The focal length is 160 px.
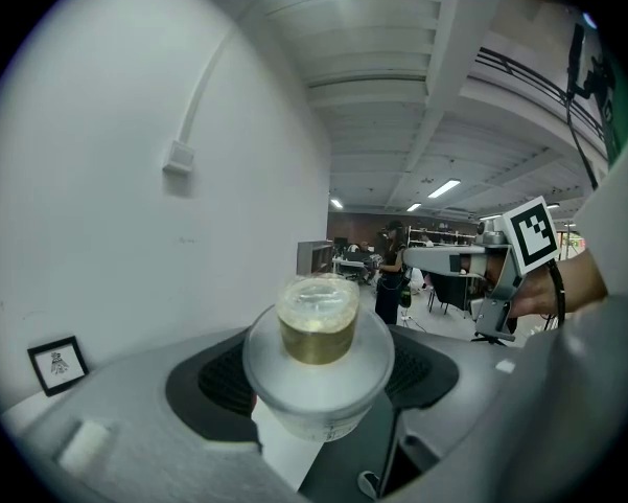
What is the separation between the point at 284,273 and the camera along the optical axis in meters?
1.185

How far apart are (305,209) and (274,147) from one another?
671mm

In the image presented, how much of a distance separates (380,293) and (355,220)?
145.94 inches

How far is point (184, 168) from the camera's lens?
378 millimetres

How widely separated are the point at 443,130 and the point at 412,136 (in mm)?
463

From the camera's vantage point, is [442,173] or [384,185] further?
[384,185]

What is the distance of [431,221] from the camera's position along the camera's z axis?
4.869 meters

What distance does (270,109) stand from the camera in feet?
2.463

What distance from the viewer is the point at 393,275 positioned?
175.0 centimetres

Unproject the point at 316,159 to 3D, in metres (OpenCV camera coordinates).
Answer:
(0.020, -1.030, 1.613)

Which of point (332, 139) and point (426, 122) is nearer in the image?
point (426, 122)

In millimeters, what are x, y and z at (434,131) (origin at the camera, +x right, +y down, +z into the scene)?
(1392, -1405, 1284)

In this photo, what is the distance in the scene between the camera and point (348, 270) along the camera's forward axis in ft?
15.524

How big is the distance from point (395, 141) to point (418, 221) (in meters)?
3.925

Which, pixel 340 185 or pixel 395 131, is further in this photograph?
pixel 340 185

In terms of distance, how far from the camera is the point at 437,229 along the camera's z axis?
189.02 inches

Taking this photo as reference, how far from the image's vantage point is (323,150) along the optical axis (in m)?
1.832

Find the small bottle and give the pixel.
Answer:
[319, 351]
